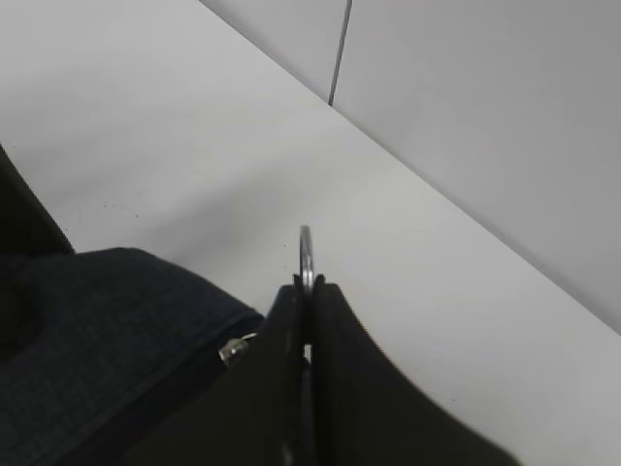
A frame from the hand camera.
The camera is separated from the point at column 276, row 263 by 348 millimeters.
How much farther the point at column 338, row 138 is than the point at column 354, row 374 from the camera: 372 millimeters.
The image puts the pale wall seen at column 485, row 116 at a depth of 352 millimeters.
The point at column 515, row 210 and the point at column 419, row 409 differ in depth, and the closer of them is the point at column 419, row 409.
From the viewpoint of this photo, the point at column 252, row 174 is 406 millimeters away.
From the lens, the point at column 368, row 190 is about 408 millimeters away.
